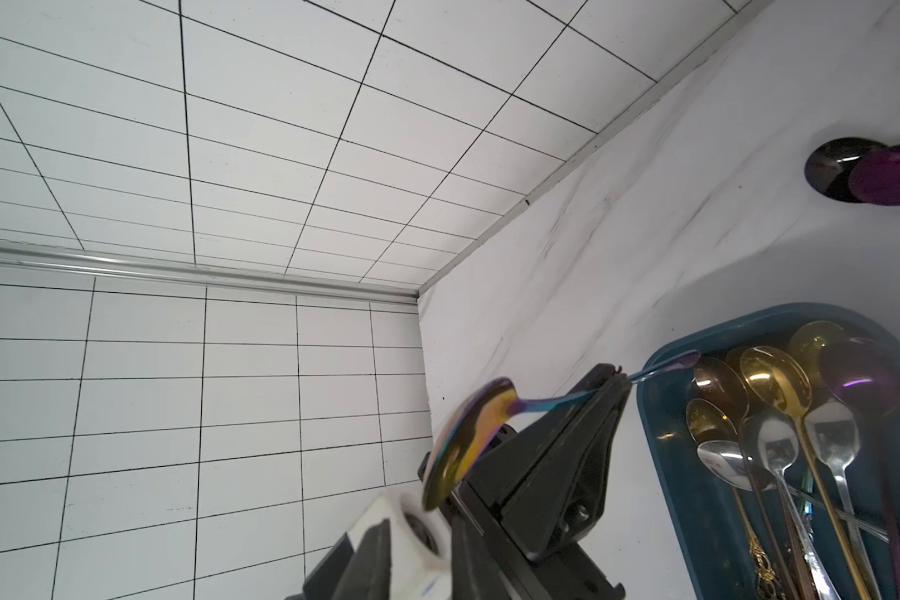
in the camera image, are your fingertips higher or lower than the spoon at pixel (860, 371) lower
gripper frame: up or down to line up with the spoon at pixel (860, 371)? down
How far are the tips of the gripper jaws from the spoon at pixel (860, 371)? 13.3 inches
